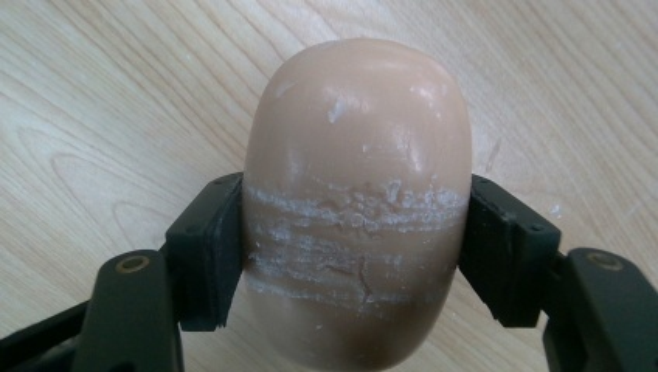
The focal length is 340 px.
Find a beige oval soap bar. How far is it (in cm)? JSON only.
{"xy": [357, 183], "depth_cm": 7.4}
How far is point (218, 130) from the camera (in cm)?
13.4
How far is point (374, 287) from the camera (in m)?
0.080
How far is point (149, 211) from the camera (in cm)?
14.0
